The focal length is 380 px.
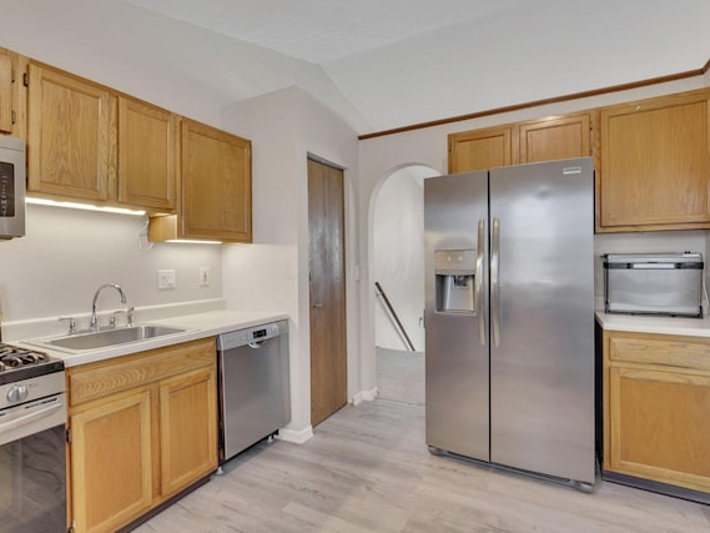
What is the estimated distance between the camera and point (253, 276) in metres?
2.89

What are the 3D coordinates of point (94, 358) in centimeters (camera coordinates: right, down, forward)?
(-110, 39, 162)

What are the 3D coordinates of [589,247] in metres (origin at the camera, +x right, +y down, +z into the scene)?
(1.27, -0.10, 2.01)

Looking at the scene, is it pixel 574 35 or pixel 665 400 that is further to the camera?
pixel 574 35

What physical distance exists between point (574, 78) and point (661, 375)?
1.99 metres

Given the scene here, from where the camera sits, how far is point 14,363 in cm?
144

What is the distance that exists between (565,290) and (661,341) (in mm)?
536

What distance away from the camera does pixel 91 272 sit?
7.32ft

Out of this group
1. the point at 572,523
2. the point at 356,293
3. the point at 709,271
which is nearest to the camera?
the point at 572,523

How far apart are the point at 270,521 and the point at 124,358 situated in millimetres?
1065

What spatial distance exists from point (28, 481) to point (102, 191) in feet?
4.32

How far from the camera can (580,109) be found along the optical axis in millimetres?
2625

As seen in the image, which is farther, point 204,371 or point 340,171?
point 340,171

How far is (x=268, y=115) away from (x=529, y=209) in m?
1.92

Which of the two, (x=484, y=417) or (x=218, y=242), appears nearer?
(x=484, y=417)

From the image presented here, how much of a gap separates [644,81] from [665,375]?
188cm

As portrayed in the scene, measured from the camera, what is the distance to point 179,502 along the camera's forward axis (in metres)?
2.04

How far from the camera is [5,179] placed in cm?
161

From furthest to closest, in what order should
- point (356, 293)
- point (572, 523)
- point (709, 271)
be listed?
point (356, 293) > point (709, 271) > point (572, 523)

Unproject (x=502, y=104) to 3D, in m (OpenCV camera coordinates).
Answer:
(1.14, -1.26, 2.90)

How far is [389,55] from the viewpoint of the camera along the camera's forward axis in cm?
280

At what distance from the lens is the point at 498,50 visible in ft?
8.45

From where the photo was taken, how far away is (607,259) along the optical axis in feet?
7.84
